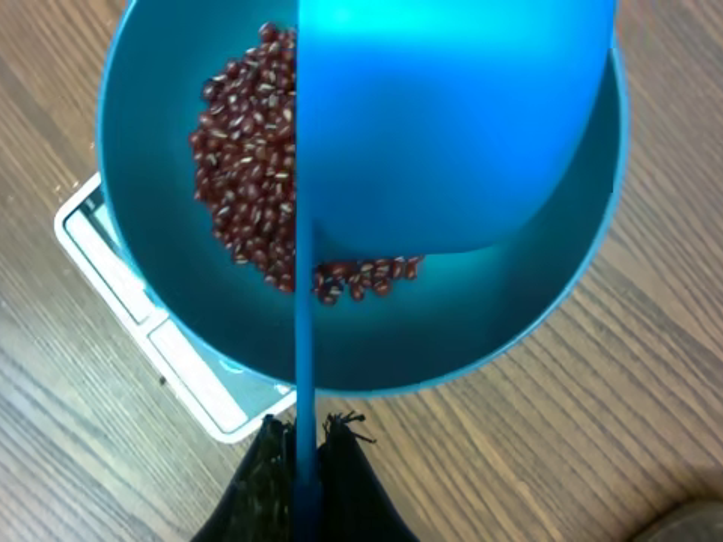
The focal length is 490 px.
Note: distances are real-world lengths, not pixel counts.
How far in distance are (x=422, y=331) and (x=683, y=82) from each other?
189mm

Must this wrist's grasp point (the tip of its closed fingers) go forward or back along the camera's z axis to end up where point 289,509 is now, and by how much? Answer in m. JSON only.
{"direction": "back", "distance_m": 0.033}

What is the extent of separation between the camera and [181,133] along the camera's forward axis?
19.3 cm

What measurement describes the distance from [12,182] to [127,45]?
6.03 inches

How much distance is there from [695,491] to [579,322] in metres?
0.107

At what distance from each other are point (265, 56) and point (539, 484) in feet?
0.825

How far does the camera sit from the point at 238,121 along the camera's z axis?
0.638ft

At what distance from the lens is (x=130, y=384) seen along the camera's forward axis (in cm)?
26.0

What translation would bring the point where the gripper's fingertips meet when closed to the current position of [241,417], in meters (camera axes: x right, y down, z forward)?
(-0.053, 0.041, 0.151)

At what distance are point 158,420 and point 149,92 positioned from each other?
6.97 inches

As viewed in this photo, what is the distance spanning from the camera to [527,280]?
0.176 meters

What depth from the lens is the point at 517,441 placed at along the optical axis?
0.265 meters

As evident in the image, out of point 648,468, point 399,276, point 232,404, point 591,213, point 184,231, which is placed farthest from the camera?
point 648,468

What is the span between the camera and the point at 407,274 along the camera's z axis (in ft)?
0.705

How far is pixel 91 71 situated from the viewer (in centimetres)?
24.9

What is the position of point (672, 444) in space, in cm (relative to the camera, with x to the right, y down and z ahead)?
(16.0, 9.0, 26.6)

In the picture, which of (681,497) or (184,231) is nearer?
(184,231)

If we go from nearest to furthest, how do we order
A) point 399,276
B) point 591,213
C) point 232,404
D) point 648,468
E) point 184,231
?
point 591,213 < point 184,231 < point 399,276 < point 232,404 < point 648,468

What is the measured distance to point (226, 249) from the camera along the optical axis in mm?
204

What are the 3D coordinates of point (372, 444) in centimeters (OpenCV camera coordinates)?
(0.6, 9.4, 26.4)

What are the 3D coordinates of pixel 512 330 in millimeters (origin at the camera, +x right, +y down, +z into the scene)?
(48, 19, 159)

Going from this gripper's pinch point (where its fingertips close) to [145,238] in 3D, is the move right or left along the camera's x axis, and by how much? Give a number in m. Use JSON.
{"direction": "left", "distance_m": 0.067}

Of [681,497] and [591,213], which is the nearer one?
[591,213]

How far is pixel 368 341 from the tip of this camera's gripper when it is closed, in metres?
0.100

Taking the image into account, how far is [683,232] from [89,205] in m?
0.301

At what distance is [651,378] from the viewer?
26.3cm

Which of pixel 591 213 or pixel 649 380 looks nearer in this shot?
pixel 591 213
